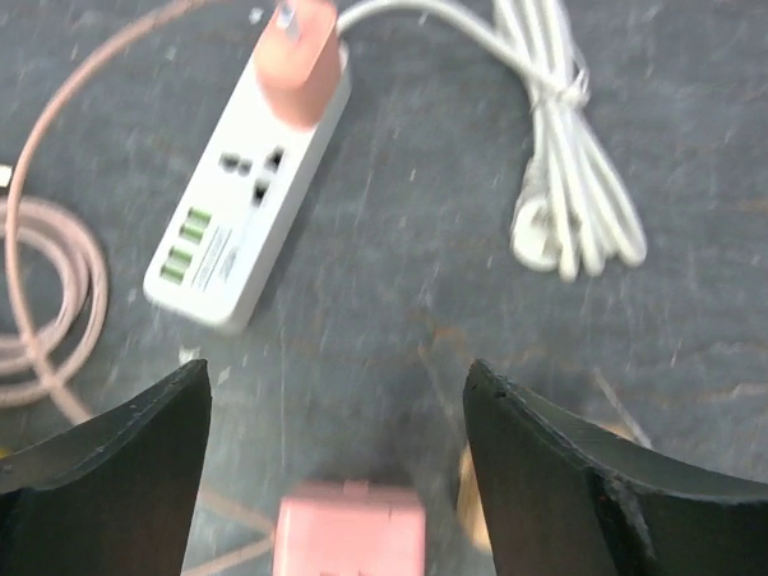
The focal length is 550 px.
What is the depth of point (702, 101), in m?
0.298
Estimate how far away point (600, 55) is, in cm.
30.6
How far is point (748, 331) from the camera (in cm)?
27.5
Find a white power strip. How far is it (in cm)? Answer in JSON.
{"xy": [212, 262], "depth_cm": 26.7}
